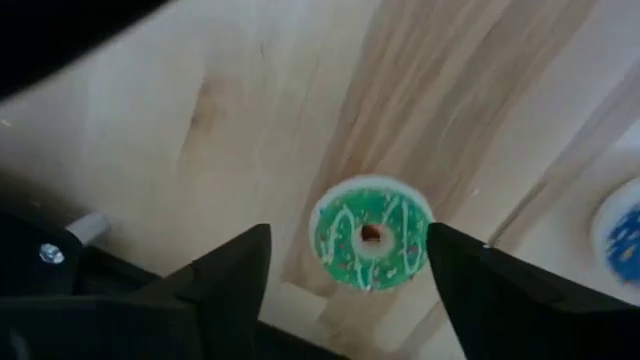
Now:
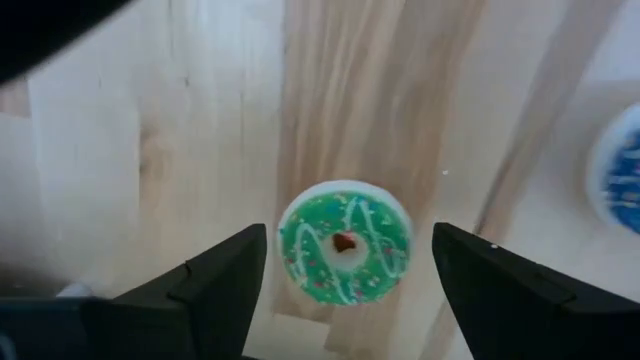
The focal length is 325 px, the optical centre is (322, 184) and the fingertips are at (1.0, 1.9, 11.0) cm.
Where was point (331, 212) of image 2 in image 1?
[374, 205]
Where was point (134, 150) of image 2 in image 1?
[190, 102]
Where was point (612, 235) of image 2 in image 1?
[600, 278]
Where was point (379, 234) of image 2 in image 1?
[410, 234]
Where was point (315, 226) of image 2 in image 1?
[355, 214]
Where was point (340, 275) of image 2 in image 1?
[362, 261]
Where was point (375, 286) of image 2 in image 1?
[391, 277]
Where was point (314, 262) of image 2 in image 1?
[343, 245]
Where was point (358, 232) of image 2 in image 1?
[391, 228]
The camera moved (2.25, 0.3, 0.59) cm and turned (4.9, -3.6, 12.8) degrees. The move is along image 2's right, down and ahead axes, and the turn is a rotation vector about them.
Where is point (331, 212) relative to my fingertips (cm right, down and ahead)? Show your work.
In image 1: (374, 205)
Lens distortion: small
With the camera's turn undone = (374, 205) rotated by (-4.9, 3.6, -12.8) degrees = (402, 219)
Shift in x = 402 - 331 = 71 px
Pixels from centre = 402 - 322 = 80 px
Depth = (focal length * move right - pixels from centre * move ahead) / shift = (325 * 2.25 - 80 * 0.59) / 71 = (731.25 - 47.2) / 71 = 684.05 / 71 = 9.6 cm
Right of the camera = (x - centre x) * depth / focal length = (331 - 322) * 9.6 / 325 = 0.3 cm
Down from the camera = (y - centre y) * depth / focal length = (212 - 184) * 9.6 / 325 = 0.8 cm
Offset = (right, down, depth) - fingertips = (0.3, 0.8, 9.6) - (1.0, 1.9, 11.0) = (-0.7, -1.1, -1.4) cm
Between the fingers? maybe
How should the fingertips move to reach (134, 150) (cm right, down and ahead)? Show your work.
In image 1: (190, 102)
Lens distortion: small
With the camera's turn undone = (190, 102) rotated by (-4.9, 3.6, -12.8) degrees = (204, 160)
Shift in x = 204 - 134 = 70 px
Pixels from centre = 204 - 322 = -118 px
Depth = (focal length * move right - pixels from centre * move ahead) / shift = (325 * 2.25 - (-118) * 0.59) / 70 = (731.25 - (-69.62)) / 70 = 800.87 / 70 = 11.4 cm
Right of the camera = (x - centre x) * depth / focal length = (134 - 322) * 11.4 / 325 = -6.6 cm
Down from the camera = (y - centre y) * depth / focal length = (150 - 184) * 11.4 / 325 = -1.2 cm
Offset = (right, down, depth) - fingertips = (-6.6, -1.2, 11.4) - (1.0, 1.9, 11.0) = (-7.6, -3.1, 0.4) cm
Between the fingers? no
